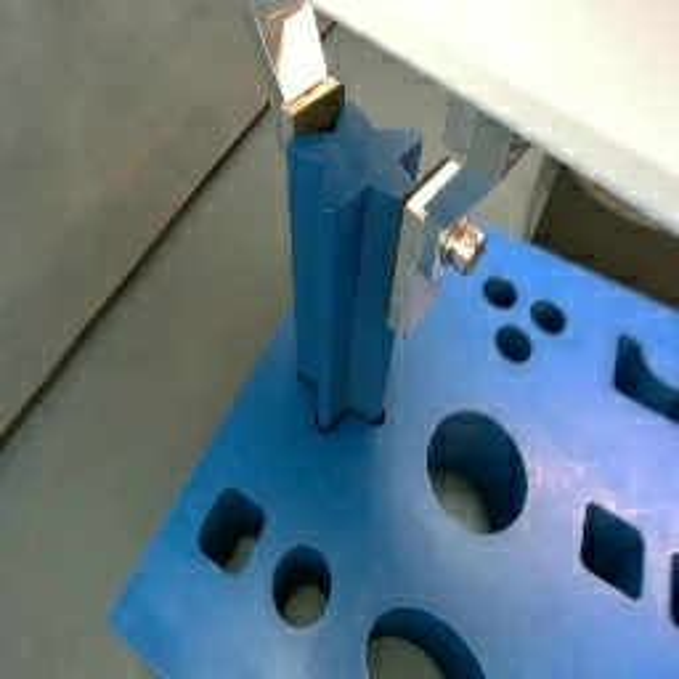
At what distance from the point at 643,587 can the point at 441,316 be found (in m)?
0.12

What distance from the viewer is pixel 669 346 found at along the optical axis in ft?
0.69

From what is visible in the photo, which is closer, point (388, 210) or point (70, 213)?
point (388, 210)

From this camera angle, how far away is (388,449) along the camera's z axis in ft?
0.60

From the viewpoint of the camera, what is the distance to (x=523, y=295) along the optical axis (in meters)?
0.22

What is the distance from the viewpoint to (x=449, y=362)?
0.20m

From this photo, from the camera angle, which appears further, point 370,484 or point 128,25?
point 128,25

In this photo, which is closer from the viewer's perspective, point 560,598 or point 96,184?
point 560,598

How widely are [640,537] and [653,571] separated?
1.0 cm

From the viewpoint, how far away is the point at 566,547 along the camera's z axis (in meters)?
0.16

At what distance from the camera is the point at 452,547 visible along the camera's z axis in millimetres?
163

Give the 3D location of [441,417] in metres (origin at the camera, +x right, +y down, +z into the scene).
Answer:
(0.050, 0.026, 0.189)

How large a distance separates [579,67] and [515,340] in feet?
0.53

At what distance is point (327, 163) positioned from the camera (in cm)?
12.5

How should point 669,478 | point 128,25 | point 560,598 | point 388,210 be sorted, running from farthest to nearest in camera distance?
1. point 128,25
2. point 669,478
3. point 560,598
4. point 388,210

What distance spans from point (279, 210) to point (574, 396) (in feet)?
0.74

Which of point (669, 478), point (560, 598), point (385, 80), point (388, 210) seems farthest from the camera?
point (385, 80)

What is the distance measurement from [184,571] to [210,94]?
299 mm

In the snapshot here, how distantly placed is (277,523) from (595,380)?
159 millimetres

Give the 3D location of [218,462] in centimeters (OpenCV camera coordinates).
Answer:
(-4.8, 3.9, 17.8)

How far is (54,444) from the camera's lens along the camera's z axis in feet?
0.77

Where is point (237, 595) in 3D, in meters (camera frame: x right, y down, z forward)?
(-0.035, 0.071, 0.154)

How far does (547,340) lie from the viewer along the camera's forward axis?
21.1 cm
